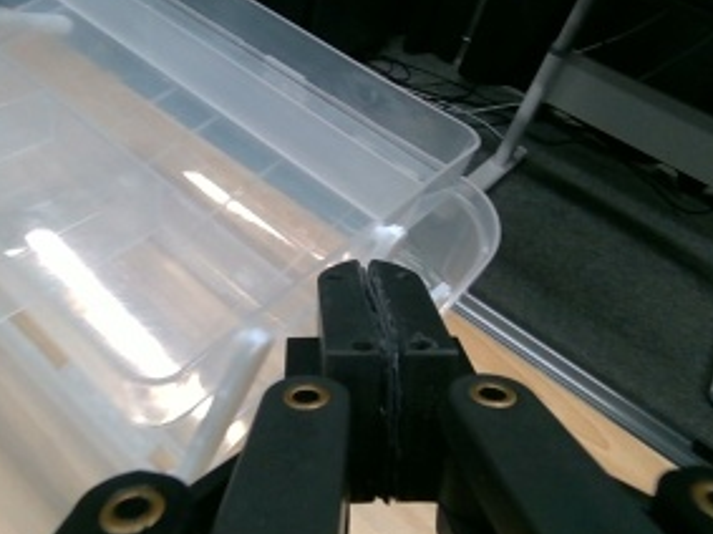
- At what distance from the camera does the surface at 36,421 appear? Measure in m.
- Close to 0.29 metres.
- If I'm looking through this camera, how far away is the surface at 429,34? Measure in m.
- Somewhere near 2.03 metres.
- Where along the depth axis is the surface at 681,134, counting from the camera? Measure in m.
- About 1.39 metres from the camera.
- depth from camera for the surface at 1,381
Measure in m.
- Maybe 0.29 metres.
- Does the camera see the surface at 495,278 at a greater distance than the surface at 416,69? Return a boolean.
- false
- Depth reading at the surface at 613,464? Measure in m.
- Roughly 0.36 metres from the viewpoint.
